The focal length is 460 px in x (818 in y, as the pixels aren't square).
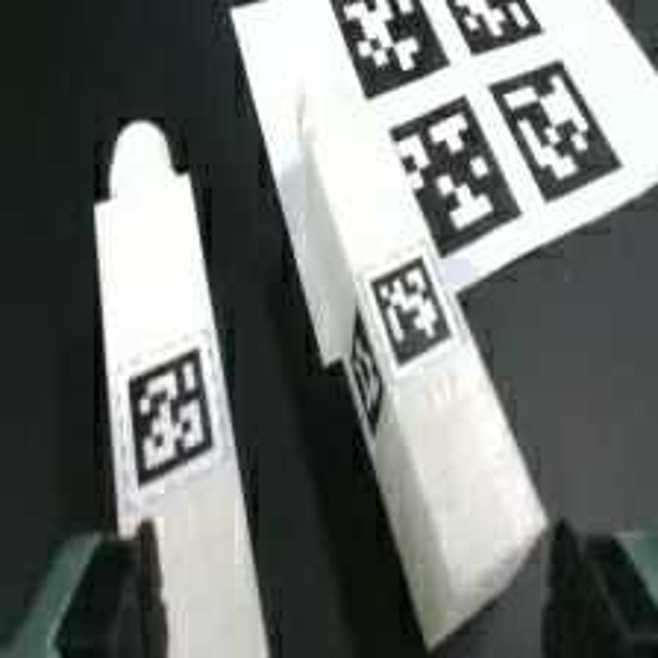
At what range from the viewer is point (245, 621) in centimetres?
11.3

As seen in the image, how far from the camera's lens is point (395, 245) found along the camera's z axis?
15.7cm

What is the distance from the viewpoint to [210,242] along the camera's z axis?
0.190 metres

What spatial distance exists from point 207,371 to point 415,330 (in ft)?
0.210

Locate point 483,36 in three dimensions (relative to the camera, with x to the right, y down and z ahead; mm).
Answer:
(81, -87, 251)

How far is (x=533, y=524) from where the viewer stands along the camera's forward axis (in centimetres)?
12.7

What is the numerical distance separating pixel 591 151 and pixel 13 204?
0.259m

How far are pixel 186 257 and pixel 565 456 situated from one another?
13.8 centimetres

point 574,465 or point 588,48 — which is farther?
point 588,48

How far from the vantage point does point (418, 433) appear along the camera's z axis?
0.134m

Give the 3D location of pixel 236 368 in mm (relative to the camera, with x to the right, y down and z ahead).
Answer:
(-36, 9, 170)

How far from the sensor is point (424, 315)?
0.148 m

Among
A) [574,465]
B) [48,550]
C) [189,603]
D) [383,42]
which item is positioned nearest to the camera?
[189,603]

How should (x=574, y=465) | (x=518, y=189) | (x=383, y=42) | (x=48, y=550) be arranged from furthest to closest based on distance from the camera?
(x=383, y=42) > (x=518, y=189) > (x=574, y=465) > (x=48, y=550)

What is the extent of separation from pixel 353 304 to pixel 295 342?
0.032 metres

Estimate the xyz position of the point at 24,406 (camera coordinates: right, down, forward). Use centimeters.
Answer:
(-10.6, 1.6, 15.9)

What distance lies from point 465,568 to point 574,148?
157 mm

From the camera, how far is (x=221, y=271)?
0.185m

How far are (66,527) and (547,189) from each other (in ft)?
0.681

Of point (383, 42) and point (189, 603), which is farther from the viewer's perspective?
point (383, 42)

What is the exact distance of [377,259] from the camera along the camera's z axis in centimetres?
15.5

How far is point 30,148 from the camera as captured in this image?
7.88 inches

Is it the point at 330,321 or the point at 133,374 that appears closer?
the point at 133,374
